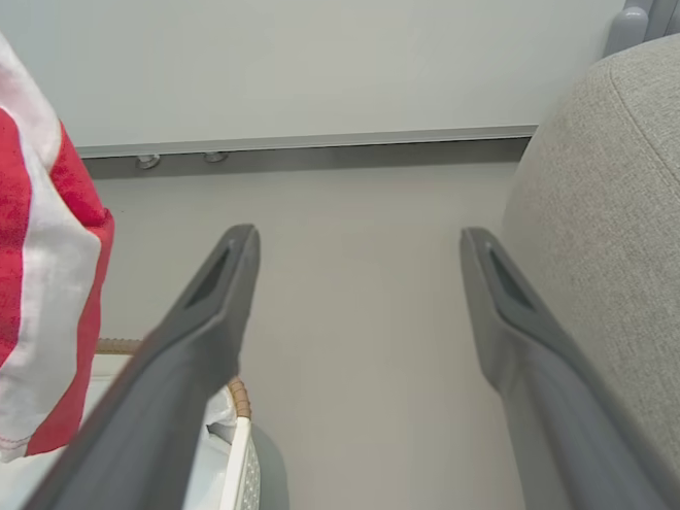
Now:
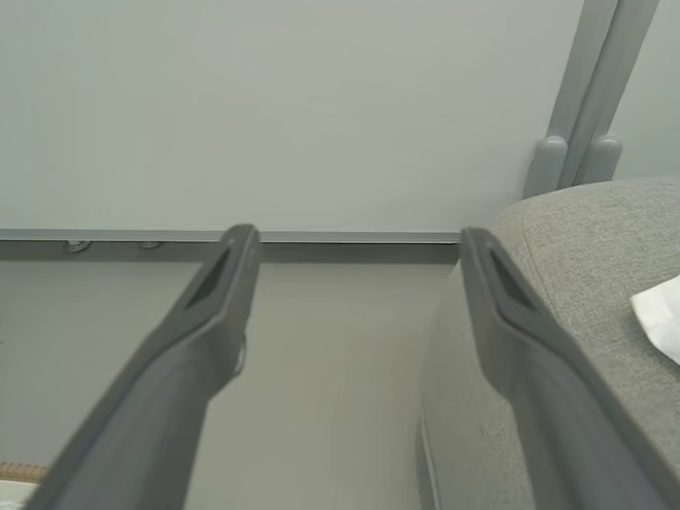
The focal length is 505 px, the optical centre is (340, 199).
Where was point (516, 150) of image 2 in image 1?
[591, 28]
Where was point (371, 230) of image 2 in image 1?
[435, 126]
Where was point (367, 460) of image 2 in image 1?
[442, 342]
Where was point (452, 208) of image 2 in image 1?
[520, 97]
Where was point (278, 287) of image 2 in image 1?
[343, 191]
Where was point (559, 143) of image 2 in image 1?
[639, 15]
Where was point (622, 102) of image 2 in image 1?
out of view
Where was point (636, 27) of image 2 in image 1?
out of view
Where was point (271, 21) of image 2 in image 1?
out of view
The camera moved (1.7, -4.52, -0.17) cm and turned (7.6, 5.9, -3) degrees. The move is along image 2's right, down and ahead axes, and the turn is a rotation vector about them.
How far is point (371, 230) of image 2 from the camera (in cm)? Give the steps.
In image 1: (435, 126)
Lens distortion: small
Corrected for the turn = (435, 126) rotated by (-7.6, -5.9, 3) degrees = (383, 198)
Shift in y = 198 - 230 = -32 px
Pixels from centre = 198 - 199 = -1 px
Depth = (focal length · move down - pixels from centre · move ahead) / shift = (505 · (-4.52) - (-1) · (-0.17)) / (-32) = (-2282.6 - 0.17) / (-32) = -2282.77 / (-32) = 71.3 cm
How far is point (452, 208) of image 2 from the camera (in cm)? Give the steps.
In image 1: (520, 97)
Lens distortion: small
Corrected for the turn = (520, 97) rotated by (-7.6, -5.9, 3) degrees = (464, 175)
Shift in y = 175 - 208 = -33 px
Pixels from centre = 175 - 199 = -24 px
Depth = (focal length · move down - pixels from centre · move ahead) / shift = (505 · (-4.52) - (-24) · (-0.17)) / (-33) = (-2282.6 - 4.08) / (-33) = -2286.68 / (-33) = 69.3 cm
